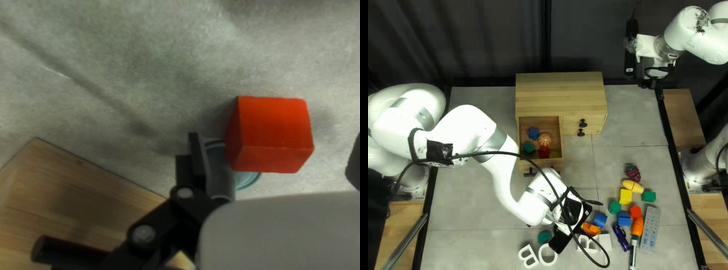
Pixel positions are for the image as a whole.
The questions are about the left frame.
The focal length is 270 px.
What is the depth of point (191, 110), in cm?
16.3
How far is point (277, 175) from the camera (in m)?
0.221
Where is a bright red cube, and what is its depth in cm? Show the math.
Position in the image: (272, 132)
Endpoints: (267, 172), (270, 97)
Size in pixels = sqrt((270 - 267)^2 + (172 - 97)^2) = 75 px
Actual size: about 4.3 cm
Depth = focal length * actual size / size in pixels = 270 * 4.3 / 75 = 15.5 cm
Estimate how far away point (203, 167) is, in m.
0.118
